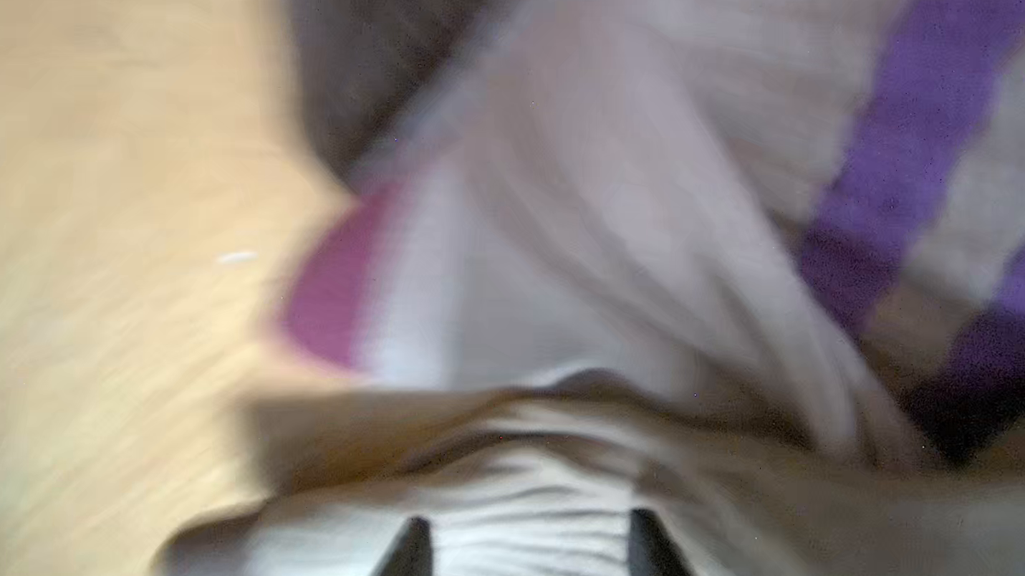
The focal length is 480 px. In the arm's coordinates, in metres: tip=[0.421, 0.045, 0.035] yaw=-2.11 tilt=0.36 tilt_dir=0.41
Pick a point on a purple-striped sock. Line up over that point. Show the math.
Purple-striped sock: pixel (937, 99)
Going straight down, the gripper lands at: (535, 495)
Offset right in the image: about 0.060 m
Offset up in the image: about 0.078 m
Image right, in the arm's axes = (cos(yaw), sin(yaw)) = (cos(-2.11), sin(-2.11)) = (-0.513, -0.858)
Image up, in the arm's axes = (-sin(yaw), cos(yaw)) = (0.858, -0.513)
Move = offset right * image right + offset up * image up = 0.060 * (-0.513, -0.858) + 0.078 * (0.858, -0.513) = (0.036, -0.091) m
Goal = tip + move = (0.421, 0.045) + (0.036, -0.091) = (0.457, -0.046) m
Distance to move = sqrt(0.036^2 + (-0.091)^2) = 0.098 m
Lined up before the move (within 0.02 m)? 0.098 >= 0.02, so no
